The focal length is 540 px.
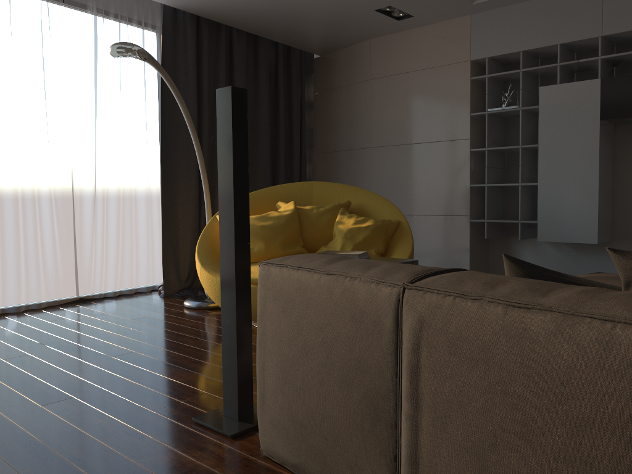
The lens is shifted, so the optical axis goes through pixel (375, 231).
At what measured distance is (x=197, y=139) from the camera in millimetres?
4134

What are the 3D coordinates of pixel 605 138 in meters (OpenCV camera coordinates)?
(1.83, -0.74, 4.32)

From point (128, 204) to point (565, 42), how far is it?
399cm

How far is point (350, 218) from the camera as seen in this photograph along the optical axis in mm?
3927

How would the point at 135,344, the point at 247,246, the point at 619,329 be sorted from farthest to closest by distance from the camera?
the point at 135,344, the point at 247,246, the point at 619,329

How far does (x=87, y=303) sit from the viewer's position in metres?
4.53

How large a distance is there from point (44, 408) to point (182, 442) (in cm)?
76

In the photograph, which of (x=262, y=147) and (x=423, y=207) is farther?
(x=262, y=147)

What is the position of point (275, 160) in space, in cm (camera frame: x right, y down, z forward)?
(-110, -79, 599)

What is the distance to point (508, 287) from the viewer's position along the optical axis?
1.12 m

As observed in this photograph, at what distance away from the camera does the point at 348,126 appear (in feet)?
19.4

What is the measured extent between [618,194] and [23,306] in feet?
15.8

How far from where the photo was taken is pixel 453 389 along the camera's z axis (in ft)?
3.64

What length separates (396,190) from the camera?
17.9 feet

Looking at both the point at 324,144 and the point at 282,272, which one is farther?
the point at 324,144

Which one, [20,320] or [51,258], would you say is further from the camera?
[51,258]

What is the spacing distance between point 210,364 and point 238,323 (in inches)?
36.5

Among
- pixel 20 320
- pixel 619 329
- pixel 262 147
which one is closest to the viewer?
pixel 619 329

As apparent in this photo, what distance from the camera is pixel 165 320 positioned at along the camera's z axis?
12.7 ft

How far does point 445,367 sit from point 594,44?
405 cm

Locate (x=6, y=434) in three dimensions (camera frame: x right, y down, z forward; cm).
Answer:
(-136, 74, 199)

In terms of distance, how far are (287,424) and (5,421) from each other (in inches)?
51.5

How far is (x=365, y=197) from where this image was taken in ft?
14.0
